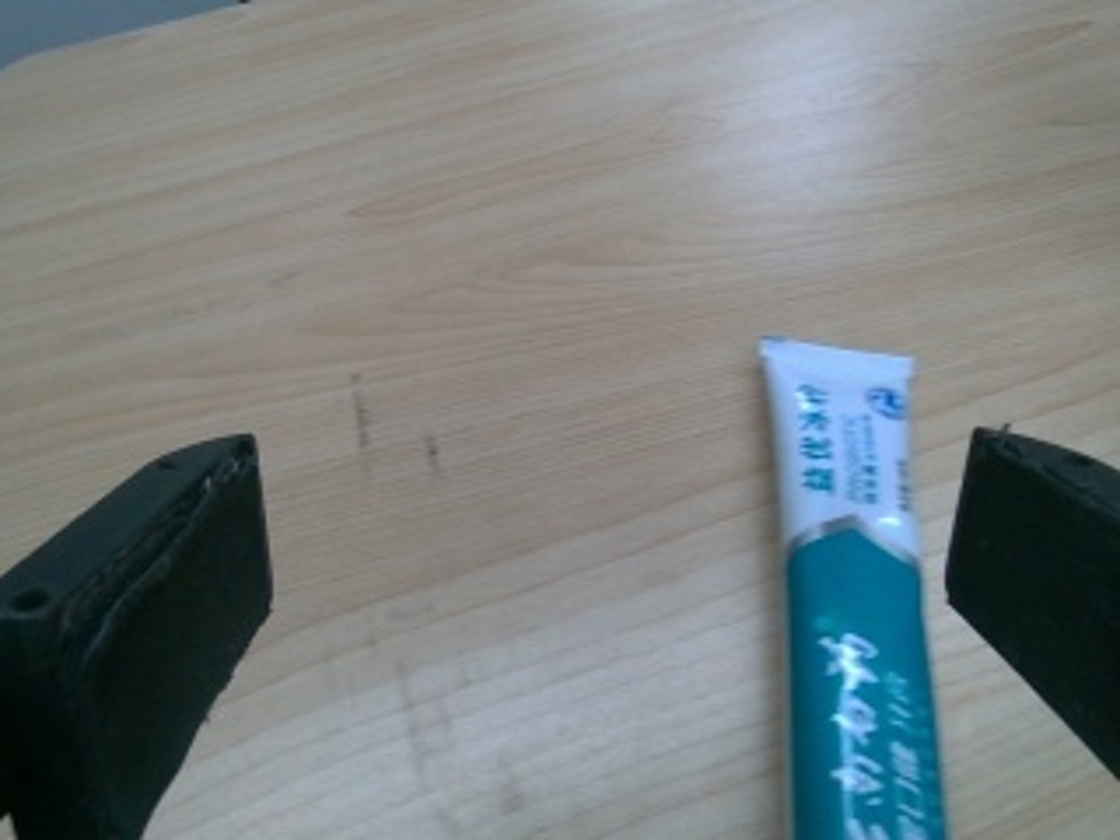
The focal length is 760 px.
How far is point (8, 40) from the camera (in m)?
1.18
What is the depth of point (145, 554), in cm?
6.9
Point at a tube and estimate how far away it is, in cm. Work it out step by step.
Location: (845, 596)
Edges: (787, 594), (923, 585)
Span in pixels = sqrt((923 - 787)^2 + (594 - 585)^2) = 136 px
Actual span ≈ 3.4 cm
Depth = focal length * actual span / span in pixels = 760 * 3.4 / 136 = 19.0 cm
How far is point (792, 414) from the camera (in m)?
0.22
